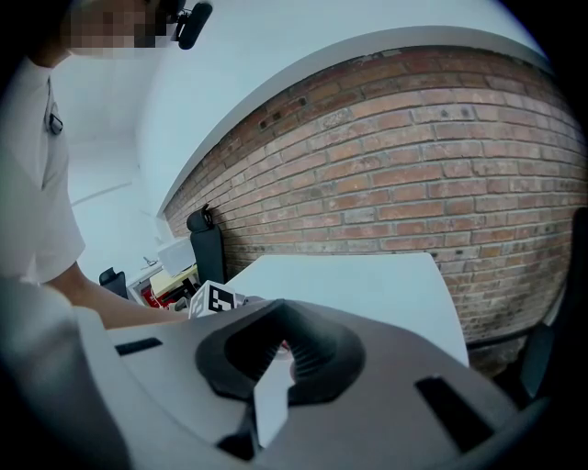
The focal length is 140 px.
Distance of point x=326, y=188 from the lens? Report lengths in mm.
482mm
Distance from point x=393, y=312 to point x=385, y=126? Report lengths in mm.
510mm
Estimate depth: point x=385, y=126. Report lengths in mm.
307mm
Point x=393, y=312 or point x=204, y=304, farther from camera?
point x=393, y=312
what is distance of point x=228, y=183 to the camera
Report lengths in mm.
716mm
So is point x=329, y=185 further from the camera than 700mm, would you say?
no
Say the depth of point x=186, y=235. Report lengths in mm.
1374mm
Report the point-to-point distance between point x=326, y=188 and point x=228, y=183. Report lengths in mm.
551mm
